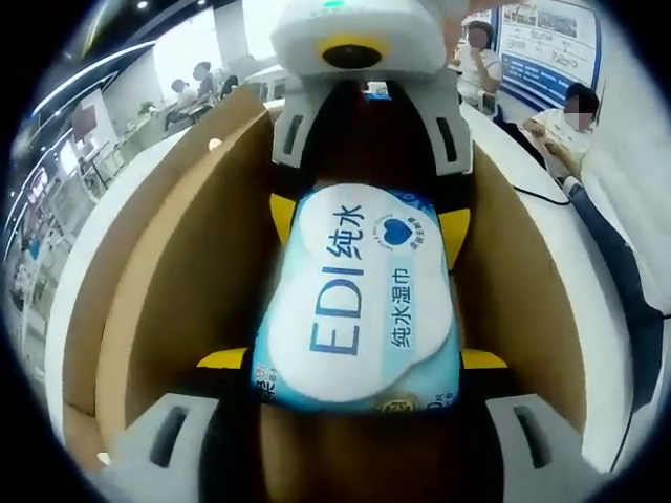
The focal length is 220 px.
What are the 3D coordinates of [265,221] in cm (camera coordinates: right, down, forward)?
(-6.2, -2.5, 15.7)

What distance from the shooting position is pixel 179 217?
77 millimetres

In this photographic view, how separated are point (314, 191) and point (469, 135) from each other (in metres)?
0.10

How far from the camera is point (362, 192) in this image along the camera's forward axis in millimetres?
119

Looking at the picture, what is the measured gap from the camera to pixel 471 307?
12.2cm

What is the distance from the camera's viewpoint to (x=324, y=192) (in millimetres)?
121

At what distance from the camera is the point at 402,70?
3.04 inches

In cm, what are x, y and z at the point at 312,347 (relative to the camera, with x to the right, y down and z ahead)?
(-1.3, 3.3, 7.4)

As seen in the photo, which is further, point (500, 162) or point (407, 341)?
point (500, 162)

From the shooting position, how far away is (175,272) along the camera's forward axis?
71 mm

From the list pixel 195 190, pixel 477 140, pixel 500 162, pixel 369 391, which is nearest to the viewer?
pixel 369 391

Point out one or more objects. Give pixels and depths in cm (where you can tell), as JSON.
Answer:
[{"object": "black cable", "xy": [543, 198]}, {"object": "open brown cardboard shoe box", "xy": [178, 272], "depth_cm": 7.3}, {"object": "blue-and-white wet wipes pack", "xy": [356, 304], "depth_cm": 8.3}, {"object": "white table", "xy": [84, 252]}]

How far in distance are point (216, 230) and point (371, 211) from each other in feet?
0.27

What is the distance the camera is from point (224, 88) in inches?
89.63

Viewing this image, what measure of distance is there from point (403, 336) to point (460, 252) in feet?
0.30

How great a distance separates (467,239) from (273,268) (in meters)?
0.14

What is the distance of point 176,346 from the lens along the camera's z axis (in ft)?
0.21

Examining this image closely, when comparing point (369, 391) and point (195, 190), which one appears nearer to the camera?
point (369, 391)
